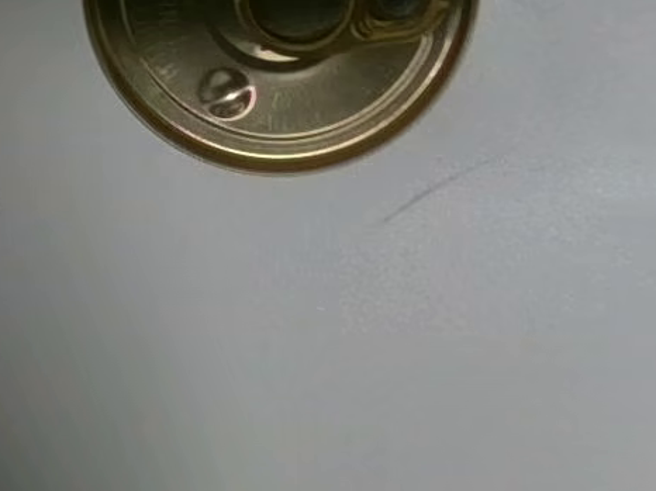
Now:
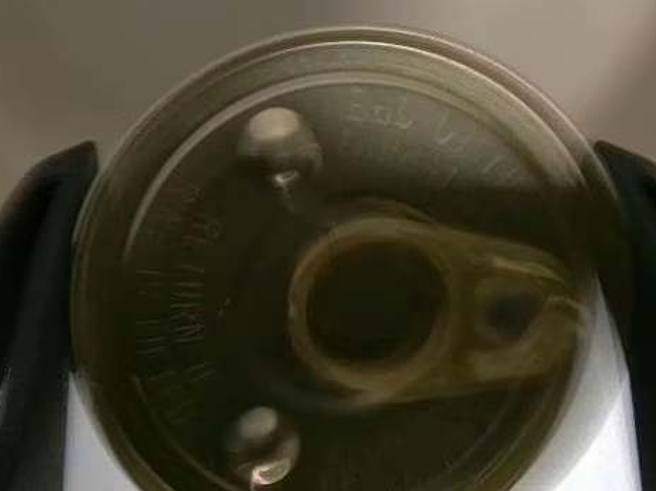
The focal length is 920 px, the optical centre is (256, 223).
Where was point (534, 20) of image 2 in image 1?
out of view
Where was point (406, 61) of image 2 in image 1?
moved
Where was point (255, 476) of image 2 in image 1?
moved
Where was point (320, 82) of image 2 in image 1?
moved
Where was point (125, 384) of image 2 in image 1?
moved
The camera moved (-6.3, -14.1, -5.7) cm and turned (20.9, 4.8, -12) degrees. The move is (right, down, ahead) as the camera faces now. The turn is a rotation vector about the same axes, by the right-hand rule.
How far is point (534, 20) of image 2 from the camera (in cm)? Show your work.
Match in image 1: out of view, so can't triangulate
Estimated depth ≈ 21.8 cm
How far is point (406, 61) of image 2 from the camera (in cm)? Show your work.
Match in image 1: it moved, so can't triangulate
Estimated depth ≈ 11.5 cm
